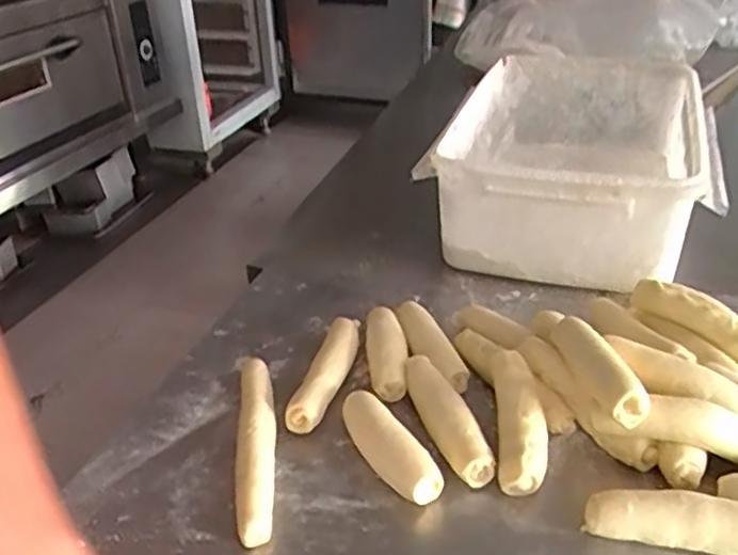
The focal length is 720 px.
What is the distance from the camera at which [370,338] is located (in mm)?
553

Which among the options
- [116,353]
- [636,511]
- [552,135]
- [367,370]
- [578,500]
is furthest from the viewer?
[116,353]

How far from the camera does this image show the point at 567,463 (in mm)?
464

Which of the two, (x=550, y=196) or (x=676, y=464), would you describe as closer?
(x=676, y=464)

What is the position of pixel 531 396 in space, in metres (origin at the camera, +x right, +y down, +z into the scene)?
(0.105, 0.077, 0.466)

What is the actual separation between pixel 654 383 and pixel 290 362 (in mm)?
270

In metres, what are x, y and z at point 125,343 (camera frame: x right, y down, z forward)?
(-0.812, 0.219, 2.405)

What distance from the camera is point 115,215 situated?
2694 mm

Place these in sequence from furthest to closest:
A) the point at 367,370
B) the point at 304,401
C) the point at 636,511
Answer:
1. the point at 367,370
2. the point at 304,401
3. the point at 636,511

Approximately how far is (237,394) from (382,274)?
21.0cm

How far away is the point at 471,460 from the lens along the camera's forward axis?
17.33 inches

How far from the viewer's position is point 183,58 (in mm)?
2682

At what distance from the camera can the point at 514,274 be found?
26.10 inches

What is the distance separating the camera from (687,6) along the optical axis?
1.15 meters

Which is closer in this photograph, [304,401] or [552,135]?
[304,401]

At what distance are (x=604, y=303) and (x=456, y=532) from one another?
0.27 meters

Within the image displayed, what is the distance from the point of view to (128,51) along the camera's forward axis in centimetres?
244.2

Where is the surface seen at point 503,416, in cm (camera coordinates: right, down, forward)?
(8.8, 9.0, 46.9)

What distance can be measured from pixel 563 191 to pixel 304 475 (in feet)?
1.02

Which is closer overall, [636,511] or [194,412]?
[636,511]

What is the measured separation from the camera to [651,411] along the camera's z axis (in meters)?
0.44

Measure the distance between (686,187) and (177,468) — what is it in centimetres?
42.5

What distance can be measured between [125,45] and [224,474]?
2.27 metres
